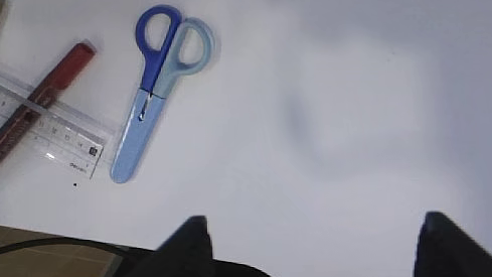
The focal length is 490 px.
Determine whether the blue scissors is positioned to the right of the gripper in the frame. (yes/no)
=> No.
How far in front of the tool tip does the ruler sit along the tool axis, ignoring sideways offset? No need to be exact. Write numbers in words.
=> Twenty-one centimetres.
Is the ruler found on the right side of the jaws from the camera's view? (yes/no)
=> No.
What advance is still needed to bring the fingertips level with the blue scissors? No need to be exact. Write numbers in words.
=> Twenty-one centimetres.
